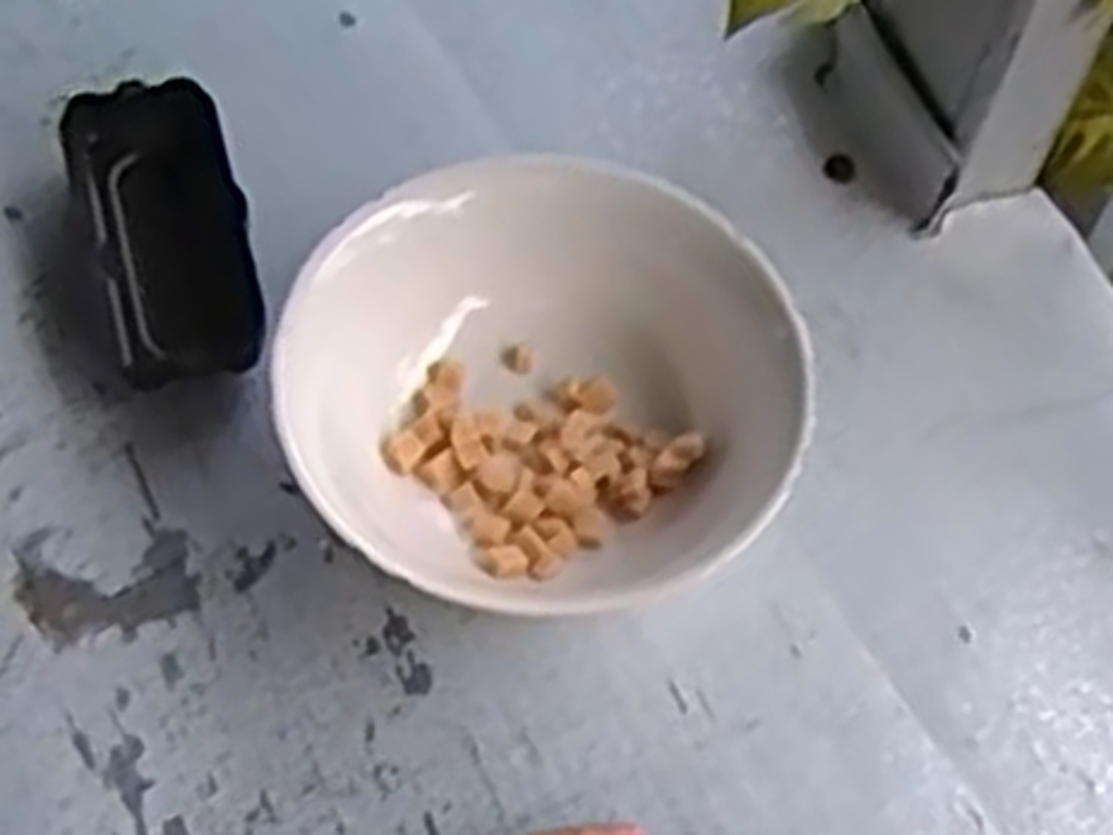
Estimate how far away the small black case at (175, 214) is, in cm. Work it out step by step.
Endpoints: (126, 81), (212, 378)
Physical span ≈ 10.2 cm
Apparent span = √((212 - 126)² + (378 - 81)²) = 309 px
Focal length ≈ 1620 px
Depth = focal length × physical span / apparent span = 1620 × 10.2 / 309 = 53.5 cm
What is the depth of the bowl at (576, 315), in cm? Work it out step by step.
Endpoints: (269, 383), (815, 383)
Physical span ≈ 16.6 cm
Apparent span = 815 - 269 = 546 px
Depth = focal length × physical span / apparent span = 1620 × 16.6 / 546 = 49.3 cm
